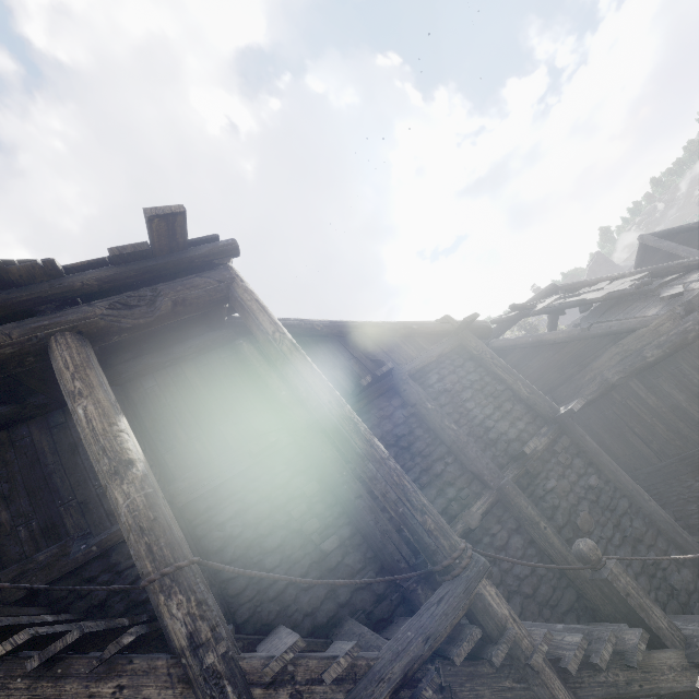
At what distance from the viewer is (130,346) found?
6.19m

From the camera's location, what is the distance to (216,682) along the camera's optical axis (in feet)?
8.96

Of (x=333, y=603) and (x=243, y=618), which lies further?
(x=333, y=603)

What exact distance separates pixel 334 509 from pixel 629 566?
18.0 ft

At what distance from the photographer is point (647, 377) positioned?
348 inches

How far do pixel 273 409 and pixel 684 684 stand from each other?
6116 millimetres

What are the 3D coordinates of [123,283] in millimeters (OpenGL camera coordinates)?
(-3070, 900, -4758)

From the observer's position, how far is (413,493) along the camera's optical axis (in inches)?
156

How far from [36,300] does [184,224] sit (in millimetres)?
1971

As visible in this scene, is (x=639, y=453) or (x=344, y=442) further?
(x=639, y=453)

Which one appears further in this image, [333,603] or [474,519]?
[474,519]

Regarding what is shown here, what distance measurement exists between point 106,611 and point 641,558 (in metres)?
6.76

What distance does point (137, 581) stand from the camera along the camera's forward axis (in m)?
4.74

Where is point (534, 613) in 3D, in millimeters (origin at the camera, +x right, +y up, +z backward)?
(2922, -4163, -5516)

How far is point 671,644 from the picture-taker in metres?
3.66

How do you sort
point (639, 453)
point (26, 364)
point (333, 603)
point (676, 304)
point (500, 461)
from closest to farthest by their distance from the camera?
point (26, 364) < point (333, 603) < point (500, 461) < point (676, 304) < point (639, 453)

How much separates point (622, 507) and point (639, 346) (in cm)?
407

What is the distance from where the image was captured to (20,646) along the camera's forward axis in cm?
268

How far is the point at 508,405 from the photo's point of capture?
25.8ft

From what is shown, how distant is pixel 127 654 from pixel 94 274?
4141 mm

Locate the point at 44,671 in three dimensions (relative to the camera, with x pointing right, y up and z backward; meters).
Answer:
(-2.31, -2.43, -2.64)

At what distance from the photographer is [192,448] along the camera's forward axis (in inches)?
231

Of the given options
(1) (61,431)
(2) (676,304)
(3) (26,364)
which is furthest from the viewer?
(2) (676,304)
